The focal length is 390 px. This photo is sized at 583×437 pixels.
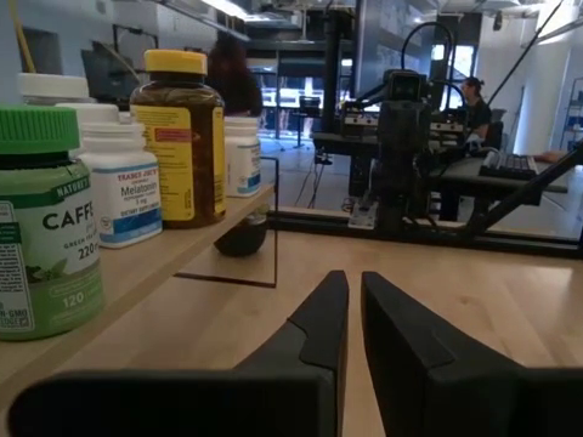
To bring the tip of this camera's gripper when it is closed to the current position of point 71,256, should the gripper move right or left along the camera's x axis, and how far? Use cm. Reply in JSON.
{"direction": "left", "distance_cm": 11.0}

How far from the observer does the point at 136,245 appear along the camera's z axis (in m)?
0.284

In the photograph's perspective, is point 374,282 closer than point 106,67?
Yes

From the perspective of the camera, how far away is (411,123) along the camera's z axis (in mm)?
562

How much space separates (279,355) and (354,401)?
0.316 meters

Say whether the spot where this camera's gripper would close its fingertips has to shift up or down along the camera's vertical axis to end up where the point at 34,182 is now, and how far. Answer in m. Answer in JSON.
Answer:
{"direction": "up", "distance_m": 0.034}

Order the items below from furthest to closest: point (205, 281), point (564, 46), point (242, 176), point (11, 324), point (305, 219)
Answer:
point (564, 46), point (305, 219), point (205, 281), point (242, 176), point (11, 324)

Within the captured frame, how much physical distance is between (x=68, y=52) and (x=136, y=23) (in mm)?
906

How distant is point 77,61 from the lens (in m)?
4.830

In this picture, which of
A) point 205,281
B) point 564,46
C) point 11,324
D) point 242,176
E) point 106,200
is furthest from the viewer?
point 564,46

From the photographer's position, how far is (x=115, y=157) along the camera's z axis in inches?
10.29

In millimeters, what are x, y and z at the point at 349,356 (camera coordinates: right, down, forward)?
(60, 143, 402)

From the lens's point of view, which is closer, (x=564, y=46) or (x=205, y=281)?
(x=205, y=281)

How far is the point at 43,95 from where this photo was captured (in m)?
0.332

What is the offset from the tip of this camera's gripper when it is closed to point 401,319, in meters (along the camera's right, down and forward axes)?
(0.003, -0.001, -0.035)

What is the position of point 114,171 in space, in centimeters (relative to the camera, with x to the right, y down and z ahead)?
(-11.2, -3.0, 25.8)

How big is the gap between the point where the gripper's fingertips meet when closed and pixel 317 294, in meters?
0.023

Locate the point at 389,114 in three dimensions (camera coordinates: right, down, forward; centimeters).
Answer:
(14.5, -15.3, 57.3)

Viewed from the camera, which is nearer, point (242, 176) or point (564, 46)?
point (242, 176)

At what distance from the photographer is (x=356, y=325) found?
0.458 m

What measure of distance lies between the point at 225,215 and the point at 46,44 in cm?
539.9

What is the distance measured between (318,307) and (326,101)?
1.359m

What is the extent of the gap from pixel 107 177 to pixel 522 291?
0.555 metres

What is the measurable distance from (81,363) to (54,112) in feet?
1.029

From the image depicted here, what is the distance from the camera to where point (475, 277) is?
592 millimetres

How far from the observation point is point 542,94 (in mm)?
4466

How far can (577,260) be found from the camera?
66.6 centimetres
